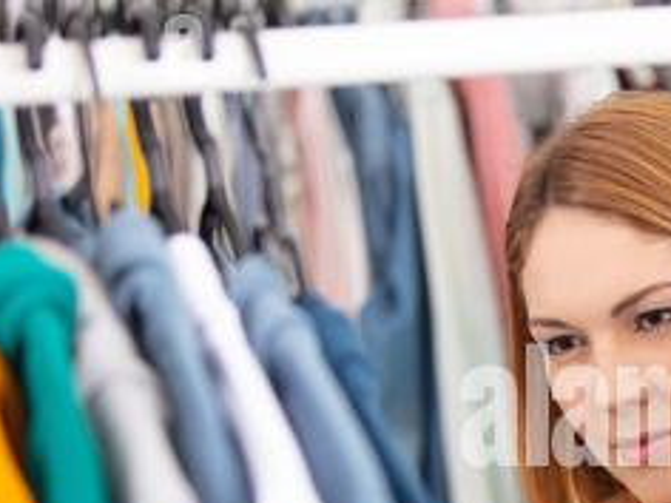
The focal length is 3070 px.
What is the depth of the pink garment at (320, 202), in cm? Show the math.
Edges: (315, 87), (347, 315)
Real span ≈ 13.6 cm
Apparent span = √((347 - 315)² + (315 - 87)²) = 230 px
Distance = focal length × real span / apparent span = 3070 × 13.6 / 230 = 181.5 cm
